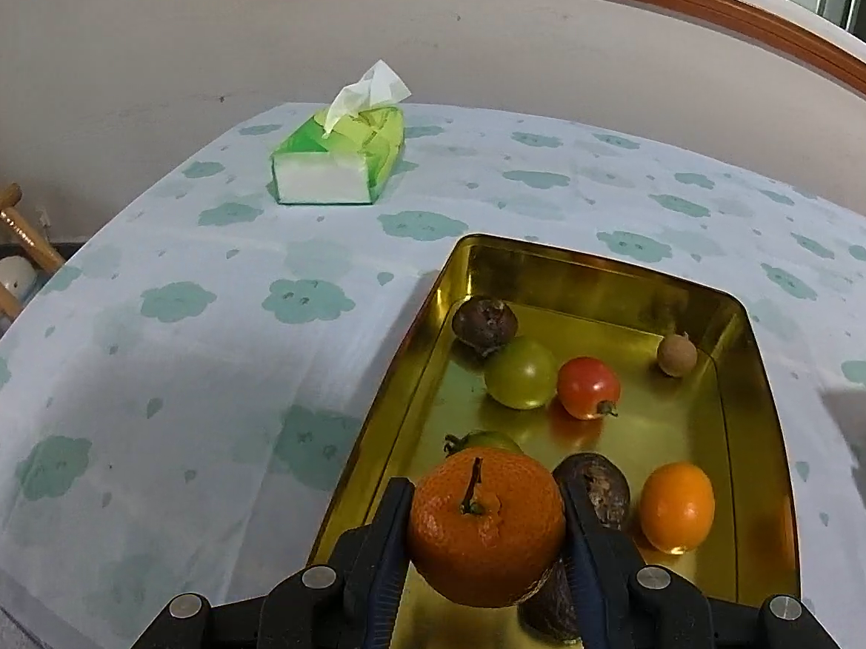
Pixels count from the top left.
If the tangerine @ (487, 513) stays put and the smaller orange @ (676, 504) is nudged sideways toward it, is the smaller orange @ (676, 504) nudged right or left?
Answer: left
Suppose one were moved onto the camera's line of sight to the other, both keeping their distances. Which of the green fruit @ (520, 374) or the tangerine @ (487, 513) would do the blocking?
Answer: the tangerine
From the viewpoint of someone looking back toward the camera, is the smaller orange @ (676, 504) left of the green fruit @ (520, 374)?
Answer: yes
